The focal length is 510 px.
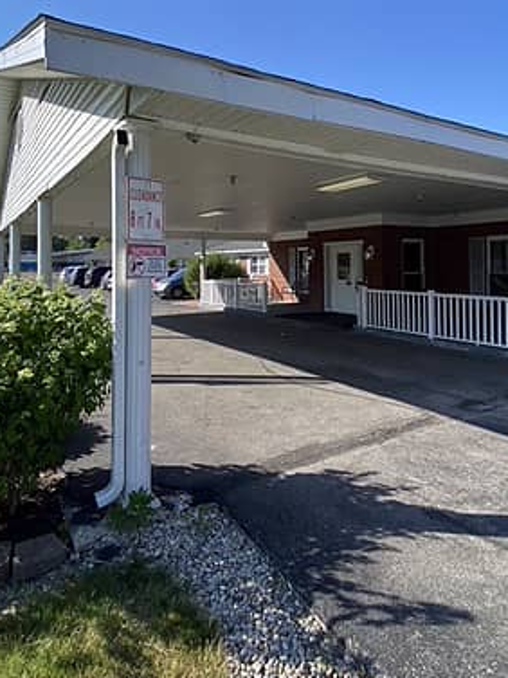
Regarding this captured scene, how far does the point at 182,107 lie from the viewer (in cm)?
381

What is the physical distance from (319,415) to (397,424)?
2.99 feet

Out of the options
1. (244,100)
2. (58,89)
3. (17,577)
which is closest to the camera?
(17,577)

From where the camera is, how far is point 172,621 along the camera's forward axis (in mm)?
2776

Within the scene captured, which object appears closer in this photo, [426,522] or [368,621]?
[368,621]

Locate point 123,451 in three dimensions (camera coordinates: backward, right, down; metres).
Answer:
(-4.03, -0.97, 0.79)

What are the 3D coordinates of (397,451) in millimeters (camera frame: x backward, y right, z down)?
(-5094, 1368, 1024)

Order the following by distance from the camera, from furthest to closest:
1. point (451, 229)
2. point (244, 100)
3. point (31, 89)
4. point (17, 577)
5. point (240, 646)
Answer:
point (451, 229) → point (31, 89) → point (244, 100) → point (17, 577) → point (240, 646)

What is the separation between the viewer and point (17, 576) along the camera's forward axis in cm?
318

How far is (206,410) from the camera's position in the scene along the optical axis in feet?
22.0

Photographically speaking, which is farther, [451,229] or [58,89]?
[451,229]

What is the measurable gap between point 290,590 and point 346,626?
0.41 meters

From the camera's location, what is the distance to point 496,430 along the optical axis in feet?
18.5

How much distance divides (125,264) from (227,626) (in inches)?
92.3

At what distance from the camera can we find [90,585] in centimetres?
309

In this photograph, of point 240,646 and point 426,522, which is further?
point 426,522

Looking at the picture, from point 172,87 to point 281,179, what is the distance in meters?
5.09

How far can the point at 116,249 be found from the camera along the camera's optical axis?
12.6ft

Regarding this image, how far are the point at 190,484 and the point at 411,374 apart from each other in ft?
16.0

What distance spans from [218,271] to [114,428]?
19.0 m

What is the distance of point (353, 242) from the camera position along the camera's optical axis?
14890 millimetres

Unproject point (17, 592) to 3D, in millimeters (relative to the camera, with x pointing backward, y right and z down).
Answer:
(-3095, -1287, 1340)

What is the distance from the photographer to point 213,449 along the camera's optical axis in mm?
5324
